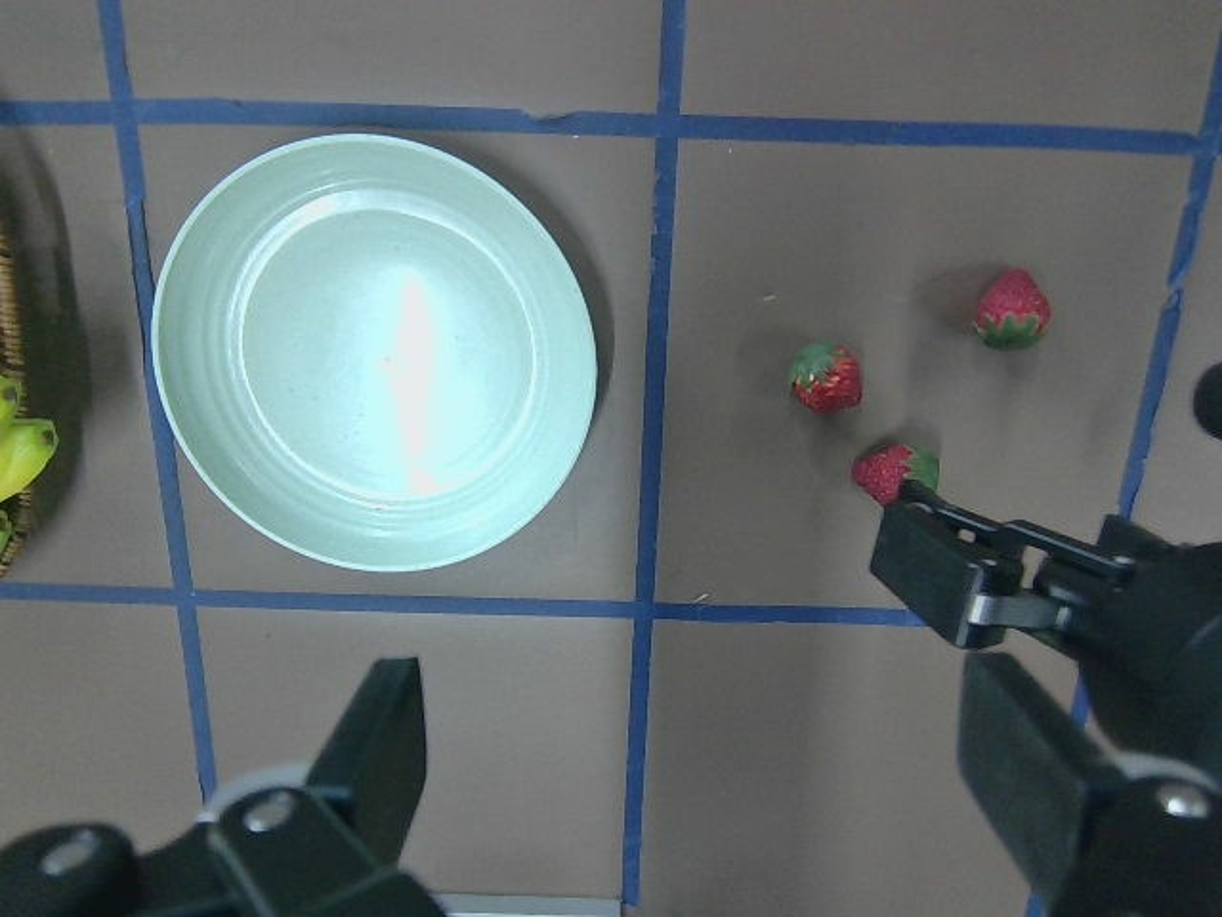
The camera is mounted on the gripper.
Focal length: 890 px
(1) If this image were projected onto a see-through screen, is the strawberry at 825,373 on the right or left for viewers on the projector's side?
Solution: Right
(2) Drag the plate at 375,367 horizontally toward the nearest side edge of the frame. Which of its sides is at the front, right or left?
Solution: Left
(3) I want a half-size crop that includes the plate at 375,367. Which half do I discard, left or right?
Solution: Right
